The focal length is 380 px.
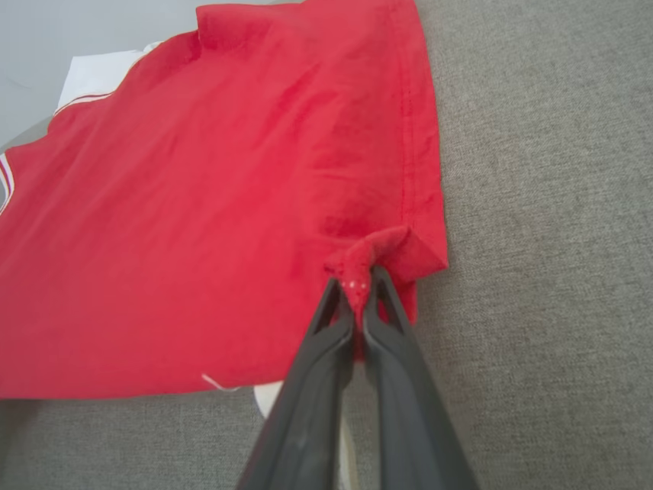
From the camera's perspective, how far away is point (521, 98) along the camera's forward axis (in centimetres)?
15.5

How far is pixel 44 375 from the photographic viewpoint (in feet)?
0.687

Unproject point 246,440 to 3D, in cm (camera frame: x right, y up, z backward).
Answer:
(-3.1, -7.6, -15.1)

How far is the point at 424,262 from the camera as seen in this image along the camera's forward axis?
13.4 centimetres

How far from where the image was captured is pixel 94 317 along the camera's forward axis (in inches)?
8.22

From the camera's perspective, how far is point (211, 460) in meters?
0.155

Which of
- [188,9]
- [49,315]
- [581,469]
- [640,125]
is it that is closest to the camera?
[581,469]

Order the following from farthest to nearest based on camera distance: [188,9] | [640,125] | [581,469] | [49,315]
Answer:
[188,9]
[49,315]
[640,125]
[581,469]

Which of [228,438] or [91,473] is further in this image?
[91,473]

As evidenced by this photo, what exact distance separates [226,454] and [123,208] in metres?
0.161

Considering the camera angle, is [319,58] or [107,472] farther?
[319,58]

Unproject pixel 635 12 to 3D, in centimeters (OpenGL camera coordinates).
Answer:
(14.1, 10.7, -14.9)

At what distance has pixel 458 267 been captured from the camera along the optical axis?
136mm

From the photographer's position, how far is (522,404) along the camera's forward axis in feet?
0.362

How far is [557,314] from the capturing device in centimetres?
11.5

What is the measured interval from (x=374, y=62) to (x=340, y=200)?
8.9cm

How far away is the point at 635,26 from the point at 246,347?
0.221 meters

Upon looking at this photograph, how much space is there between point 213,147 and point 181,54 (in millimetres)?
129

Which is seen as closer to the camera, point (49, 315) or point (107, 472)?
point (107, 472)

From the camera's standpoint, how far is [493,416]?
0.113m

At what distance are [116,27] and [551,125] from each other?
2.091 feet

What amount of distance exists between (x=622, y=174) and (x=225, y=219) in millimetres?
175

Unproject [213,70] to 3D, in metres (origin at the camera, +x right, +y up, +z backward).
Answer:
(-0.079, 0.124, -0.271)
